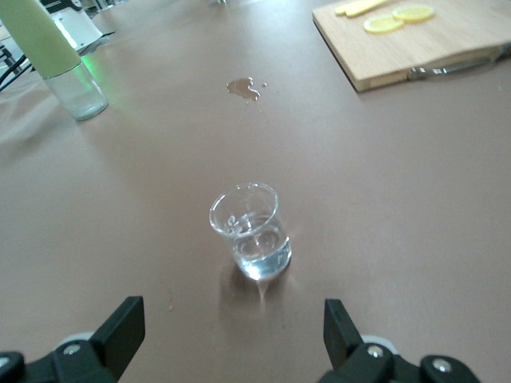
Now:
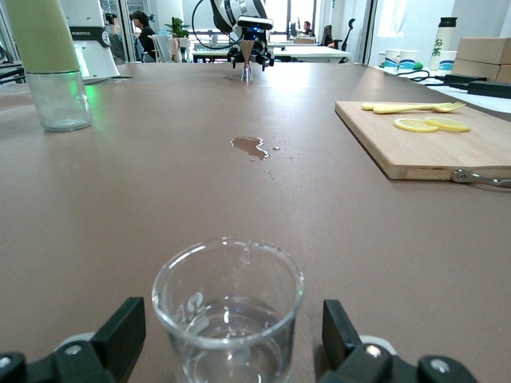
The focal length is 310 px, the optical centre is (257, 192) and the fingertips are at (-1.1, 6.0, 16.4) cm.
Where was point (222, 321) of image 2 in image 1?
[248, 226]
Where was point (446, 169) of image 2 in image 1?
[402, 71]
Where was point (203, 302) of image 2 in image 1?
[235, 219]
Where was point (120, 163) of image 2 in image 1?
[149, 135]
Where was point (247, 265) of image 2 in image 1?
[251, 196]
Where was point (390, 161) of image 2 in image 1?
[356, 77]
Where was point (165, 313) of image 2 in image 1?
[219, 229]
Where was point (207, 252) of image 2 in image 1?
[230, 195]
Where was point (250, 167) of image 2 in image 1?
[246, 110]
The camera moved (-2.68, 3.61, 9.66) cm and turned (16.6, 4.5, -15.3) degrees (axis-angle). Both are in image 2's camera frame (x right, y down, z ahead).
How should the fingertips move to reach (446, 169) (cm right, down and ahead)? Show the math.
In image 1: (402, 71)
Lens distortion: small
Corrected for the turn = (402, 71) rotated by (-16.6, -4.5, 15.3) degrees = (380, 203)
Shift in x = 380 − 446 = -66 px
Pixels from centre = 380 − 257 = 123 px
Depth = (focal length × move right − pixels from centre × move ahead) / shift = (310 × (-2.68) − 123 × 9.66) / (-66) = (-830.8 − 1188.18) / (-66) = -2018.98 / (-66) = 30.6 cm
Right of the camera ≈ 18.9 cm
Down from the camera ≈ -2.3 cm
Offset = (right, down, depth) − fingertips = (18.9, -2.3, 30.6) − (-1.1, 6.0, 16.4) = (20.0, -8.3, 14.2) cm
Between the fingers? no
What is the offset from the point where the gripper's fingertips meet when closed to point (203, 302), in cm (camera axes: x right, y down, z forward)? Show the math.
In image 1: (235, 219)
Lens distortion: small, but the shift is too small to rely on once the turn is undone
Estimated depth ≈ 17.0 cm
Right of the camera = (x − centre x) × depth / focal length = (203 − 257) × 17.0 / 310 = -3.0 cm
Down from the camera = (y − centre y) × depth / focal length = (302 − 192) × 17.0 / 310 = 6.0 cm
Offset = (right, down, depth) − fingertips = (-3.0, 6.0, 17.0) − (-1.1, 6.0, 16.4) = (-1.9, 0.0, 0.6) cm
Between the fingers? maybe
